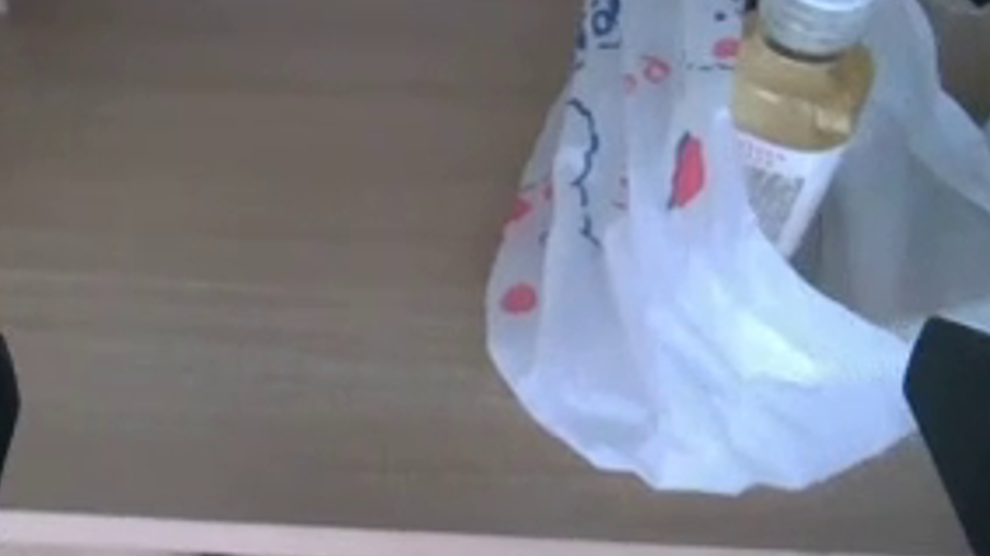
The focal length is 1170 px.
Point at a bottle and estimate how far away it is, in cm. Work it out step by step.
Pixel: (806, 78)
Opposite edges: (736, 71), (857, 118)
Apparent size = sqrt((857 - 736)**2 + (118 - 71)**2) = 130 px
True size ~ 4.7 cm
Depth = focal length * true size / apparent size = 1170 * 4.7 / 130 = 42.3 cm
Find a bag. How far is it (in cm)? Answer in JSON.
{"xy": [704, 365], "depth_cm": 42.1}
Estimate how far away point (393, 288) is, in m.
0.540
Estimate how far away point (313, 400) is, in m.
0.504
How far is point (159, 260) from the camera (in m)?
0.550
